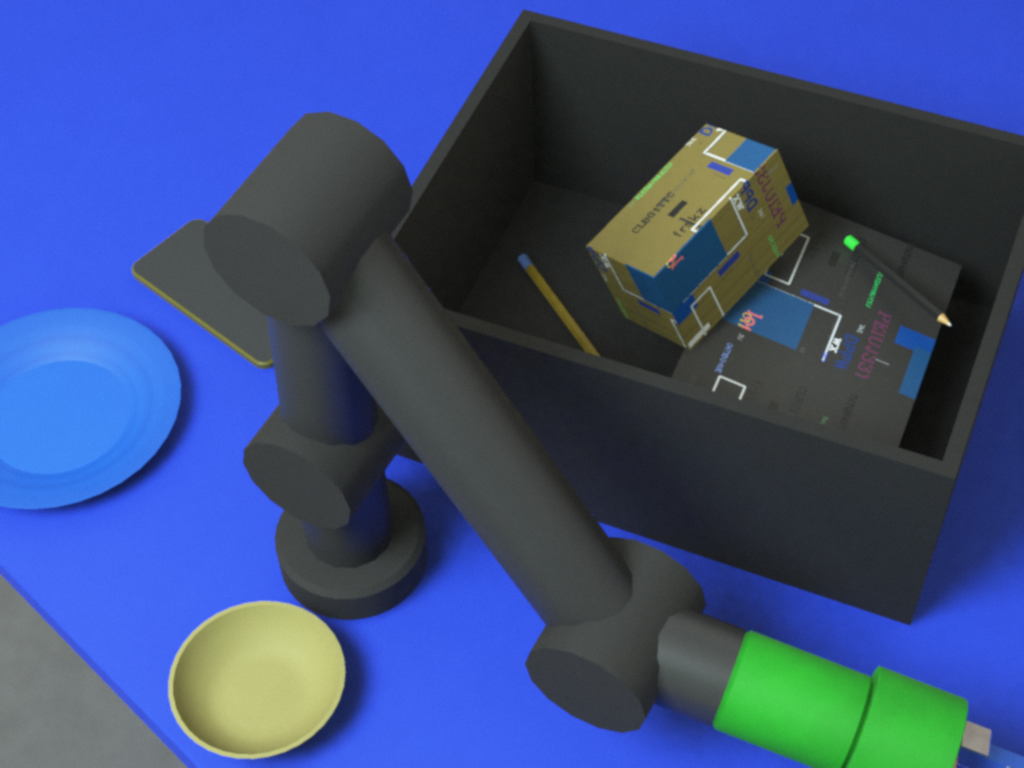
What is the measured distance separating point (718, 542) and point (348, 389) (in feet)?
1.001

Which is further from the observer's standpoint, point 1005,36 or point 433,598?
point 1005,36

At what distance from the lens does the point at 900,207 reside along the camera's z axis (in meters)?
1.268

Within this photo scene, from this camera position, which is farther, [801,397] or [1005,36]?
[1005,36]

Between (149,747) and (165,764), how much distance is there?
0.099 feet

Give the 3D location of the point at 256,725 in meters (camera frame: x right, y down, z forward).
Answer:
(-0.164, 0.220, 1.108)

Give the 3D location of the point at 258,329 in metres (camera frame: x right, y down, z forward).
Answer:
(-0.193, -0.041, 1.309)

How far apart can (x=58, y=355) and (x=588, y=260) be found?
1.354ft

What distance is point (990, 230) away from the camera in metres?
1.250

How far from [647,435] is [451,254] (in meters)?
0.245

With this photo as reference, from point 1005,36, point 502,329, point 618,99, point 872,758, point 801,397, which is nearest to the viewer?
point 872,758

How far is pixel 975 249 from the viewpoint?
4.165ft

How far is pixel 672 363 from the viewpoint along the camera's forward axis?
128.4 cm

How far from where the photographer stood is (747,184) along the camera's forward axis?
1149mm

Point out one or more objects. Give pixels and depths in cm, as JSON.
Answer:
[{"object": "plate", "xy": [80, 404], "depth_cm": 127.5}, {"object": "bowl", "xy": [256, 679], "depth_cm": 112.9}]

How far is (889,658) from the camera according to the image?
1.130m

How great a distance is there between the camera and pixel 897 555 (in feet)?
3.579

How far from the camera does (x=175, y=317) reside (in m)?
1.330
